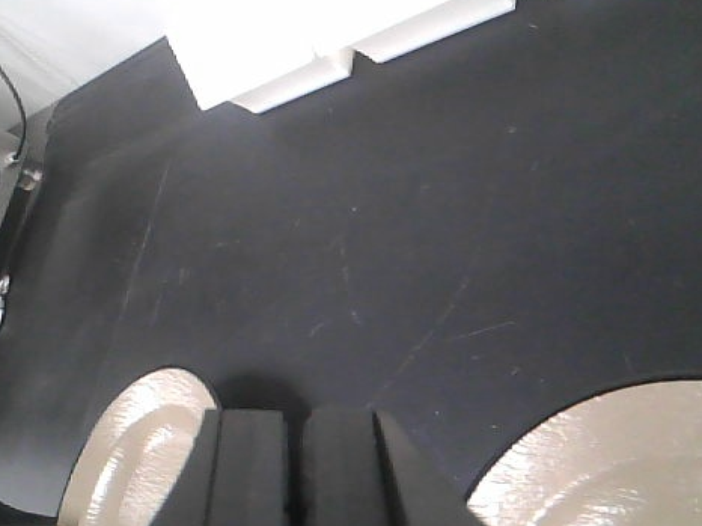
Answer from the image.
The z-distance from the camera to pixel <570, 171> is 17.4 inches.
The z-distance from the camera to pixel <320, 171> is 23.9 inches.
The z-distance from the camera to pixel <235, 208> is 26.5 inches.
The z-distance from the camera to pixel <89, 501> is 22.8 inches.
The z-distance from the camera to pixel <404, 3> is 21.2 inches.
